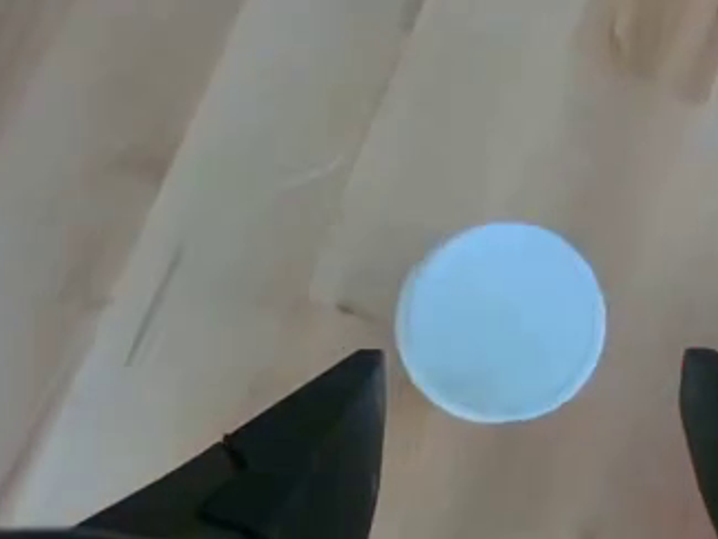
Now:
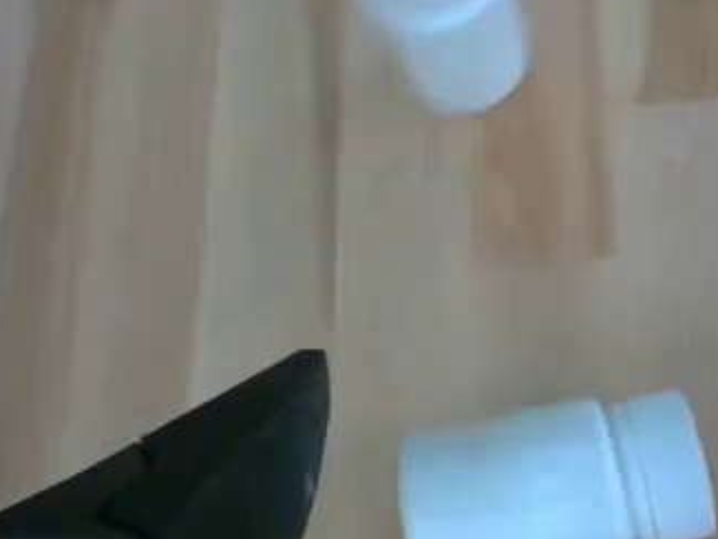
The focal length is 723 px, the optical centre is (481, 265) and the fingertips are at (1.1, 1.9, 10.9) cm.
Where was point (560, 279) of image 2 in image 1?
[644, 104]
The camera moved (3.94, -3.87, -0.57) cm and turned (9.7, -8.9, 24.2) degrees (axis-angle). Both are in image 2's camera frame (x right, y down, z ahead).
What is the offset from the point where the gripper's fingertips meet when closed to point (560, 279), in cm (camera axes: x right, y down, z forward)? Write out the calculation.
In image 1: (644, 104)
Lens distortion: small
Corrected for the turn = (644, 104) rotated by (-9.7, 8.9, -24.2) degrees = (700, 146)
Parallax in x = 700 - 560 = 140 px
Pixels from centre = 700 - 481 = 219 px
Depth = (focal length * move right - pixels from centre * move ahead) / parallax = (723 * 3.94 - 219 * (-0.57)) / 140 = (2848.62 - (-124.83)) / 140 = 2973.45 / 140 = 21.2 cm
Right of the camera = (x - centre x) * depth / focal length = (560 - 481) * 21.2 / 723 = 2.3 cm
Down from the camera = (y - centre y) * depth / focal length = (279 - 265) * 21.2 / 723 = 0.4 cm
Offset = (right, down, depth) - fingertips = (2.3, 0.4, 21.2) - (1.1, 1.9, 10.9) = (1.2, -1.5, 10.3) cm
Between the fingers? no
